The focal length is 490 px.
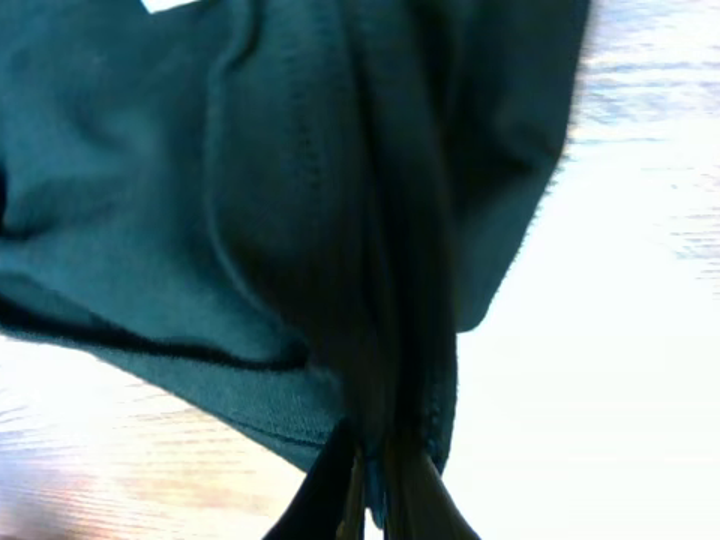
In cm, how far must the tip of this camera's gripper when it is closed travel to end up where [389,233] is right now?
7.2

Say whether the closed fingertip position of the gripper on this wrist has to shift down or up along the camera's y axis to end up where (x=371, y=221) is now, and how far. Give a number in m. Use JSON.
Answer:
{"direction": "up", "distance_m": 0.049}

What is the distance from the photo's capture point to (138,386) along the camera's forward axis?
25.2cm

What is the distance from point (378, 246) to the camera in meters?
0.15

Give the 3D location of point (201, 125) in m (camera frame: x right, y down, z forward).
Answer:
(-0.051, -0.047, 0.159)

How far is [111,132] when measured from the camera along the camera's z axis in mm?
173

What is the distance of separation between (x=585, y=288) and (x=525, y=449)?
3.14 inches

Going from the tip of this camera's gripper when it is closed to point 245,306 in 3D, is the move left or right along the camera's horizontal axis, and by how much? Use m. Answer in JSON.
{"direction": "left", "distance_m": 0.042}

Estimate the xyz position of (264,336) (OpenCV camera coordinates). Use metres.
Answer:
(-0.034, 0.024, 0.173)

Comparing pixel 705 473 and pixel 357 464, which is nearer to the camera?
pixel 357 464

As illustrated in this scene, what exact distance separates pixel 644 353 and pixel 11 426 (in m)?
0.35

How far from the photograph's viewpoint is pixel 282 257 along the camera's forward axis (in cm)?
16.3

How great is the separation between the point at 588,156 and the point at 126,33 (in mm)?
153

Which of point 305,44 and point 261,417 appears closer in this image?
point 305,44

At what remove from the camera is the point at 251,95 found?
0.15 meters

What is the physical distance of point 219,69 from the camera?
0.15 meters

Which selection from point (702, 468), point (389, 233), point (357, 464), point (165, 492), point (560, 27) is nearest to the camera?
point (357, 464)

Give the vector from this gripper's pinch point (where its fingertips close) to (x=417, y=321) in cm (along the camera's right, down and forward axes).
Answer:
(1.5, -1.9, 5.0)

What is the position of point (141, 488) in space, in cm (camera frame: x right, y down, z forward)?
(-13.3, 13.3, 29.8)

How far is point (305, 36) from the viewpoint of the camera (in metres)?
0.14

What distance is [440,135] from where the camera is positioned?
14.2cm

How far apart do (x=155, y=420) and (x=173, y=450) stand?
0.86 inches

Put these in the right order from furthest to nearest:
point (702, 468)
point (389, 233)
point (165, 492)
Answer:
point (165, 492)
point (702, 468)
point (389, 233)

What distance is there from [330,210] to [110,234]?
0.09 m

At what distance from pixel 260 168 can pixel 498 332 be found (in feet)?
0.34

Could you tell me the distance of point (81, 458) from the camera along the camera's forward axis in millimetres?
301
